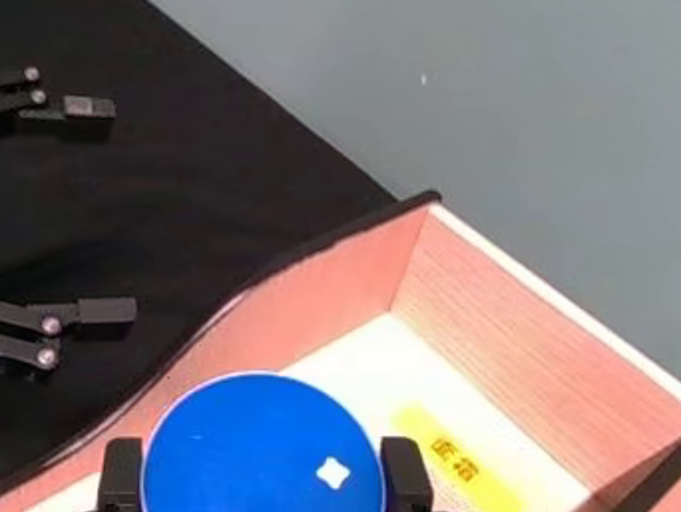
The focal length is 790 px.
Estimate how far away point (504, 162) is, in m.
0.44
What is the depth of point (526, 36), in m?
0.41
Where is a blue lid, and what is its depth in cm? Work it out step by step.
Position in the image: (261, 489)
Endpoints: (144, 490), (383, 490)
Size in pixels = 383 - 144 = 239 px
Physical size ≈ 4.6 cm
Distance = focal length × physical size / size in pixels = 790 × 4.6 / 239 = 15.2 cm
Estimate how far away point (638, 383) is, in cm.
22.6
